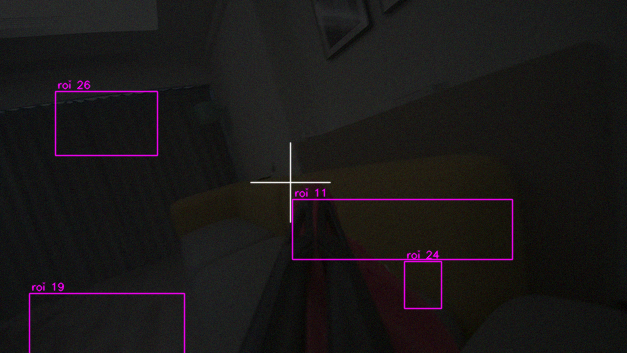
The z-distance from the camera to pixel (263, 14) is 6ft.
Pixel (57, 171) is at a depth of 8ft.
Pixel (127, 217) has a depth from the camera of 9ft.
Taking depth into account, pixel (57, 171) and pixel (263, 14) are 9ft apart.
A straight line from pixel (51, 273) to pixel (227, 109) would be 8ft long.
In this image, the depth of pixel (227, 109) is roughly 10ft.
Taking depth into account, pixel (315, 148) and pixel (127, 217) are 8ft apart.
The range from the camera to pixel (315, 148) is 5ft.
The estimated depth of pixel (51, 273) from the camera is 8ft.
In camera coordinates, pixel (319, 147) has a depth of 5ft.
